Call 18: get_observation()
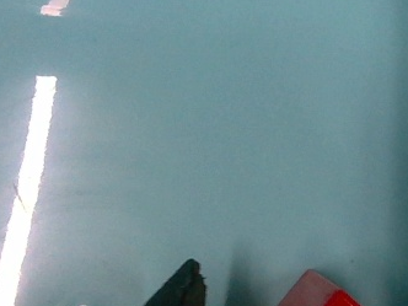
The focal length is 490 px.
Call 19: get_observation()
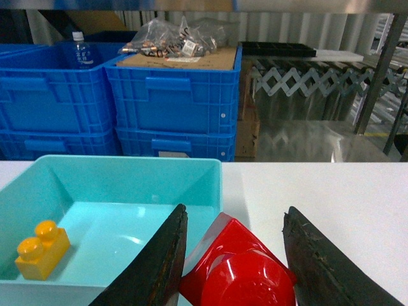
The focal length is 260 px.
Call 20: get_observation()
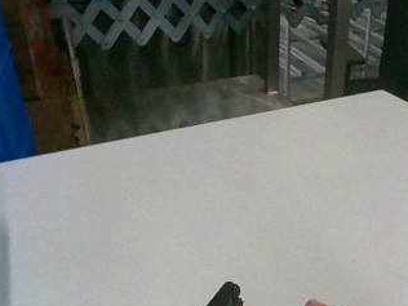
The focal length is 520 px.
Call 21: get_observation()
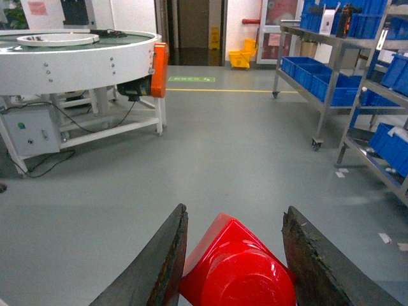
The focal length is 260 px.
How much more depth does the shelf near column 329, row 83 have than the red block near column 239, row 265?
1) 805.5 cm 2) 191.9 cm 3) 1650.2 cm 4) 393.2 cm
2
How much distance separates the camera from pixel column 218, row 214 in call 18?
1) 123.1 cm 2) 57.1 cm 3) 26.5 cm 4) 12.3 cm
4
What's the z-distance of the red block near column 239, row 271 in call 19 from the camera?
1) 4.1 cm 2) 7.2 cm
2
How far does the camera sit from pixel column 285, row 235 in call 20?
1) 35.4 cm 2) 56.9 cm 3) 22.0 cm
2
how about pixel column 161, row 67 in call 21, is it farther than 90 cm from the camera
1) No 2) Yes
2
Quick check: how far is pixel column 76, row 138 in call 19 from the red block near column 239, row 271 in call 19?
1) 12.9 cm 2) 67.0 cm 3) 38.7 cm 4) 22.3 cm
2
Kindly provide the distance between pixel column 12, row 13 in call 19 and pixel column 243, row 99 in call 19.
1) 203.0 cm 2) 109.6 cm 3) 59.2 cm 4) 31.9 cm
2
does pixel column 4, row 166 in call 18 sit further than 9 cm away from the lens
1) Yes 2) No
1
